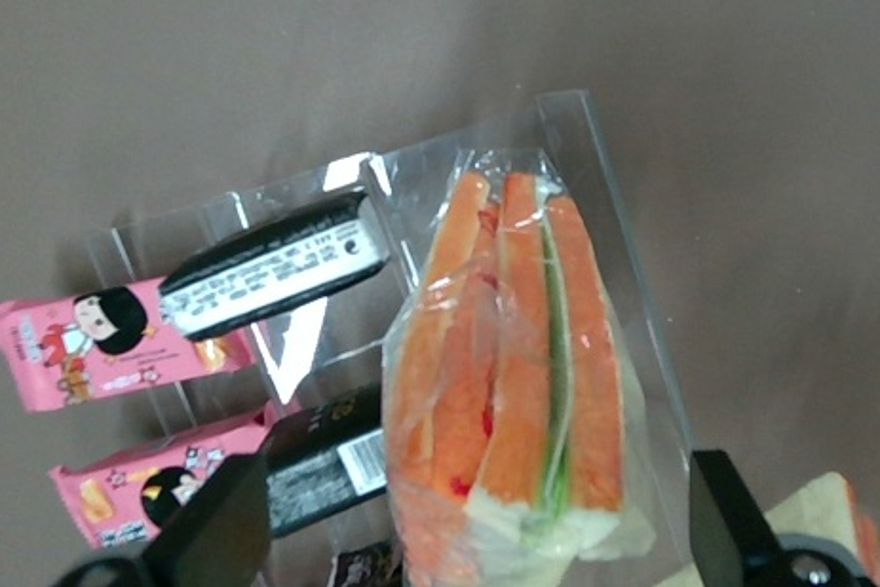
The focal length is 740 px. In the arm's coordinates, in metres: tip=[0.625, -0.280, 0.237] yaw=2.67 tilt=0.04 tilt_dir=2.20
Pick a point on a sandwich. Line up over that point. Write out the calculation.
Sandwich: at (514, 380)
Spot straight below the gripper: (485, 459)
Offset right in the image: about 0.007 m
Offset up in the image: about 0.014 m
Image right, in the arm's axes = (cos(yaw), sin(yaw)) = (cos(2.67), sin(2.67)) = (-0.891, 0.454)
Image up, in the arm's axes = (-sin(yaw), cos(yaw)) = (-0.454, -0.891)
Move = offset right * image right + offset up * image up = 0.007 * (-0.891, 0.454) + 0.014 * (-0.454, -0.891) = (-0.013, -0.009) m
Goal = tip + move = (0.625, -0.280) + (-0.013, -0.009) = (0.612, -0.289) m
Distance to move = sqrt((-0.013)^2 + (-0.009)^2) = 0.016 m
Lined up already (within 0.02 m)? 0.016 < 0.02, so yes
